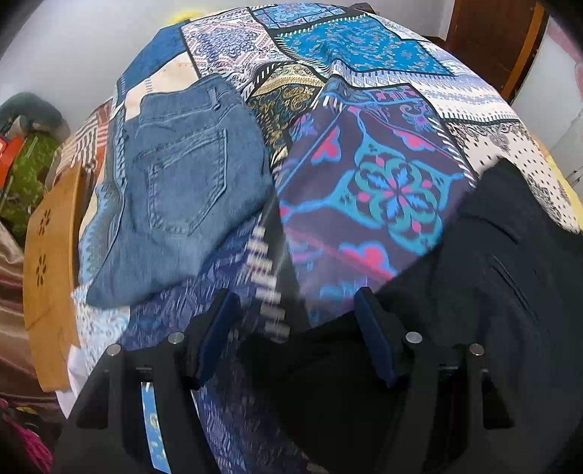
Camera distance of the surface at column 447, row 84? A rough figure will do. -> The depth is 22 centimetres.
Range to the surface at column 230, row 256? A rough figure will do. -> Depth: 15 centimetres.
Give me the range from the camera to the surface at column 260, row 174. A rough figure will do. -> The surface at column 260, row 174 sits about 17 centimetres away.
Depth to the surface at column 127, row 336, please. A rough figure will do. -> Looks like 16 centimetres.
